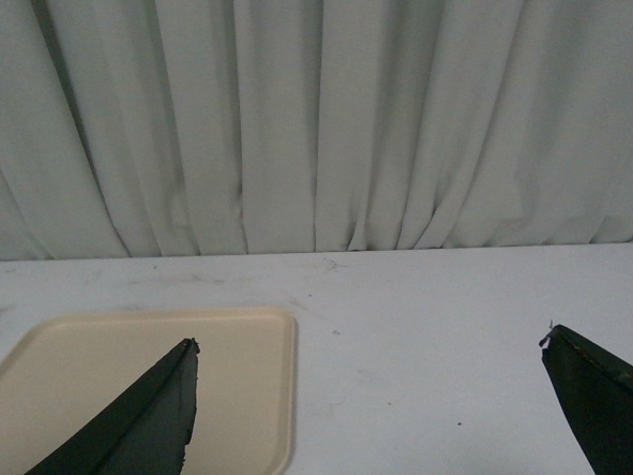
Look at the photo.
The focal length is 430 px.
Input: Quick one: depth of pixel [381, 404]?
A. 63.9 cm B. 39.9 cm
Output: B
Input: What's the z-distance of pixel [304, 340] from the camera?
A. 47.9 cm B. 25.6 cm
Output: A
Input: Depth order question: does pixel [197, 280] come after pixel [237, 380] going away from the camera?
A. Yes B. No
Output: A
